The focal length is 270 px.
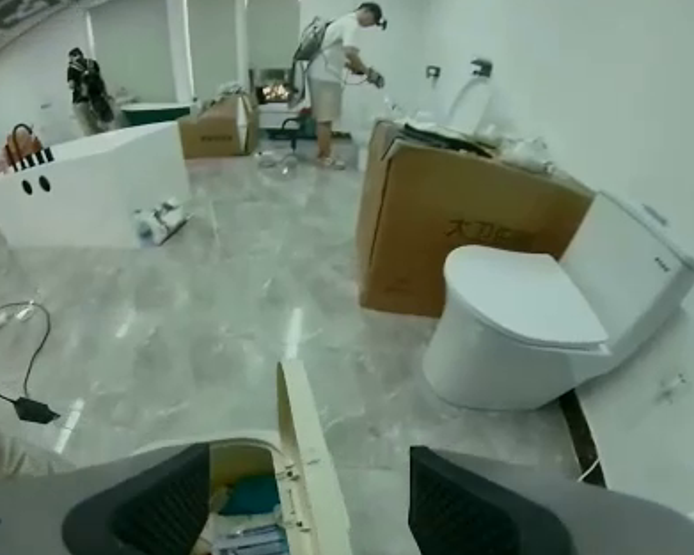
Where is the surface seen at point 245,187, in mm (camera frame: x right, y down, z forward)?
(-757, -716, 1950)

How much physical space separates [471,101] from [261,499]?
2.030 metres

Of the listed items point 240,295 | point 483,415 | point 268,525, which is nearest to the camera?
point 268,525

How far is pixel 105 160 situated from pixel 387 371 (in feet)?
4.967

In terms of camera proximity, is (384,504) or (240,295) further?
(240,295)

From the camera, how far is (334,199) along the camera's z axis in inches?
75.18

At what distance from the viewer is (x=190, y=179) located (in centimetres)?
201.7

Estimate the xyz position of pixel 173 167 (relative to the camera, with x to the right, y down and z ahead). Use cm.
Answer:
(-104.3, -72.0, 141.8)

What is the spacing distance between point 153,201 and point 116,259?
0.392 metres

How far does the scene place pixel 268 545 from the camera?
1.235 feet

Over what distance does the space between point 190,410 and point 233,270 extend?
676mm

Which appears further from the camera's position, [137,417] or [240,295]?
[240,295]

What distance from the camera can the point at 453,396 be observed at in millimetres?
783

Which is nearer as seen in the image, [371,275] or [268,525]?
[268,525]

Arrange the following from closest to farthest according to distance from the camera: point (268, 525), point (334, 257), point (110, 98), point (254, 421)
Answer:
point (268, 525)
point (254, 421)
point (334, 257)
point (110, 98)

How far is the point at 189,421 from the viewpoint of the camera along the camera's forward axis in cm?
61.6

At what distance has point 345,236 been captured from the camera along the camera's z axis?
1.515 m

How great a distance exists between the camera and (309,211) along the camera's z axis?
1.704 meters

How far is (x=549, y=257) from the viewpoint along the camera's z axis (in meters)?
0.788

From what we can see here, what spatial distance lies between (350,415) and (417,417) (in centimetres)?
21.3

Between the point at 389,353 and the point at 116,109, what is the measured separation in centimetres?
442.1

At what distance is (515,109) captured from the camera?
1.329 metres

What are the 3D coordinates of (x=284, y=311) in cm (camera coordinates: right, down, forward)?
(-24.0, 12.9, 101.1)
